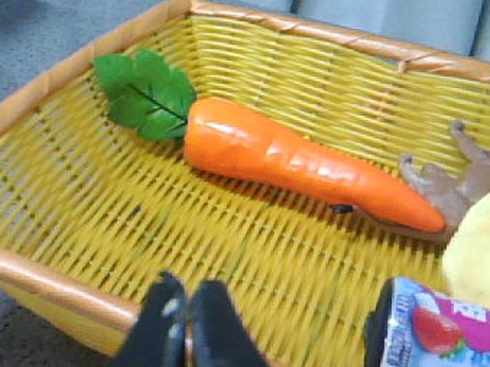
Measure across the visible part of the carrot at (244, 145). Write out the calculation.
True size ≈ 17.8 cm
Edge pixels: (94, 69), (406, 228)
Size in the image = √((406 - 94)² + (228 - 69)²) = 350 px
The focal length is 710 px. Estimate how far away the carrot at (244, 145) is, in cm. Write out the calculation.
Depth = focal length · true size / size in the image = 710 · 17.8 / 350 = 36.1 cm
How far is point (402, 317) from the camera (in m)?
0.249
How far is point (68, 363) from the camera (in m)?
0.280
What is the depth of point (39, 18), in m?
0.585
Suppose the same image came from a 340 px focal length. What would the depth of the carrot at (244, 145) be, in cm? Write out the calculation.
Depth = focal length · true size / size in the image = 340 · 17.8 / 350 = 17.3 cm
